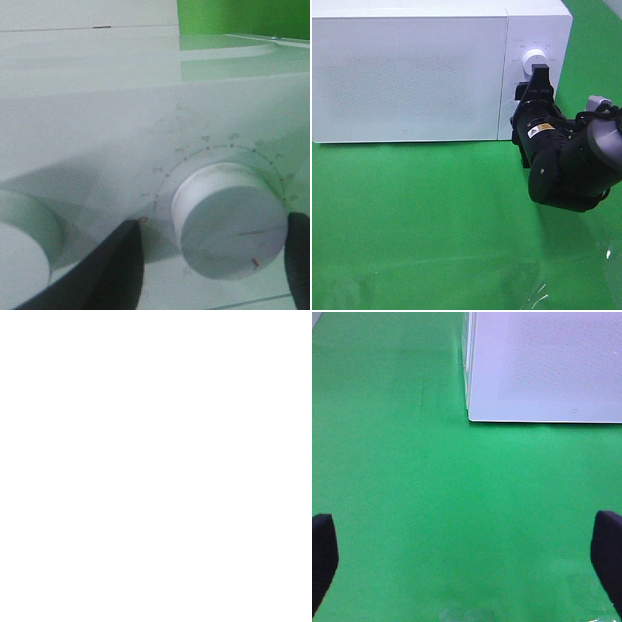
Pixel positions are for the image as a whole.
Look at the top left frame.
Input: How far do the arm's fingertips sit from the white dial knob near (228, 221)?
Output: 1.6cm away.
